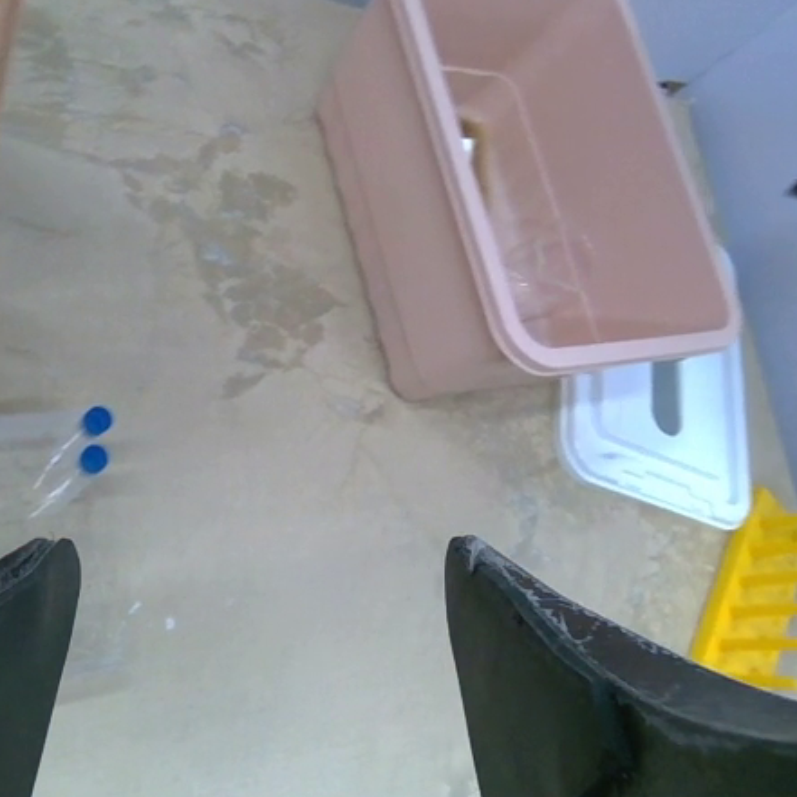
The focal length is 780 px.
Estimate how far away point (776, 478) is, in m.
0.73
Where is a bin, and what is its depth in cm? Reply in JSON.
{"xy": [525, 217], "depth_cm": 63.5}
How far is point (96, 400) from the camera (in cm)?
44.9
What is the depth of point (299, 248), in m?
0.54
